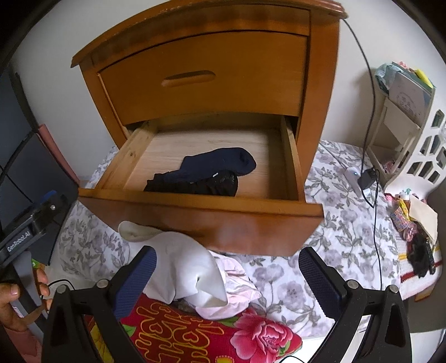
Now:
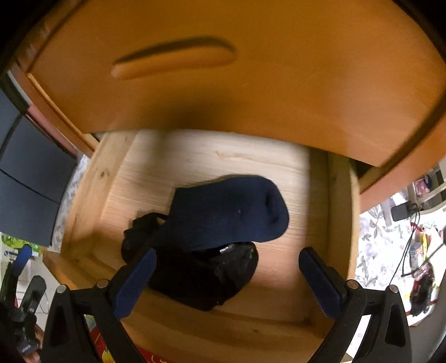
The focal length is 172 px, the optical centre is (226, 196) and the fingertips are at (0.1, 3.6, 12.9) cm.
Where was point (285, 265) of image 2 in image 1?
[257, 191]
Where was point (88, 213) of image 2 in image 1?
[118, 175]
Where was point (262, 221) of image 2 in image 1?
[238, 165]
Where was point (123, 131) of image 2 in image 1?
[147, 131]
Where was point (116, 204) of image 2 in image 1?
[139, 173]
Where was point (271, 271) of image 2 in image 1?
[248, 193]
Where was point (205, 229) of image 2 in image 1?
[203, 170]
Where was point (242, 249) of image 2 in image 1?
[226, 174]
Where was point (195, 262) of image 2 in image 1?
[197, 185]
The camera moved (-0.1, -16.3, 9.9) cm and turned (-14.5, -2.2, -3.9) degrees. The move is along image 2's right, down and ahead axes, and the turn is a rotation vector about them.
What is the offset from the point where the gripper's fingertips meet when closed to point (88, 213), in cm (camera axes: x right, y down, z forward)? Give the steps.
In image 1: (118, 175)
Lens distortion: too large to triangulate
Depth ≈ 20.0 cm
Right of the camera ≈ -21.3 cm
Down from the camera ≈ 2.6 cm
Offset = (right, down, depth) - fingertips = (-21.3, 2.6, 20.0) - (0.1, 3.6, 12.9) = (-21.4, -1.0, 7.1) cm
Is that point where the fingertips would close? no
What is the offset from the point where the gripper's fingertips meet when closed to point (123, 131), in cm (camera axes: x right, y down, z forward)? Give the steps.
In image 1: (147, 131)
Lens distortion: too large to triangulate
Depth ≈ 24.4 cm
Right of the camera ≈ -18.0 cm
Down from the camera ≈ -11.3 cm
Offset = (right, down, depth) - fingertips = (-18.0, -11.3, 24.4) - (0.1, 3.6, 12.9) = (-18.1, -14.9, 11.5) cm
Is that point where the fingertips would close? no
